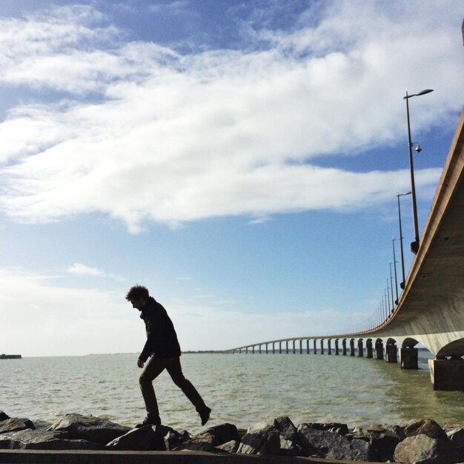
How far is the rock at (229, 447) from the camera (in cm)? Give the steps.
Opposite edges: (219, 449), (239, 441)
Real span ≈ 27.3 cm
Span in pixels = sqrt((239 - 219)^2 + (449 - 441)^2) = 22 px
Focal length ≈ 540 px
Distance = focal length * real span / span in pixels = 540 * 27.3 / 22 = 670.1 cm
